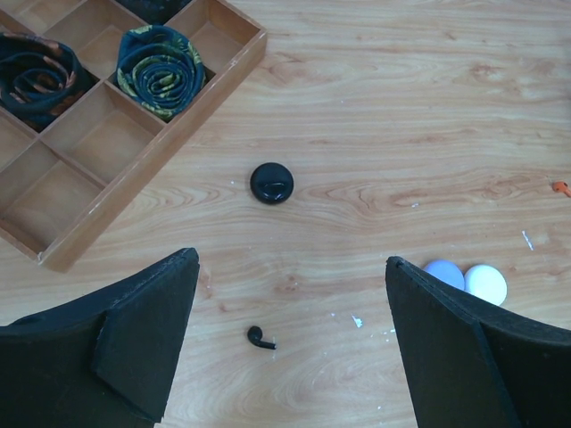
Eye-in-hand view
At what distance from the camera does point column 360, row 184 appear, in cm? A rough figure will do. Don't use digits. Answer: forty-two centimetres
Tell me the distance from the viewpoint to point column 231, row 226. Report lengths in cm. A rough figure will do. Don't use digits. Answer: thirty-eight centimetres
depth of point column 367, row 287 relative to point column 73, row 224, how much more
Report lengths in cm. A rough figure will do. Don't use digits. Answer: eight centimetres
Let me know whether point column 53, row 61 is farther from the camera than 47 centimetres. Answer: no
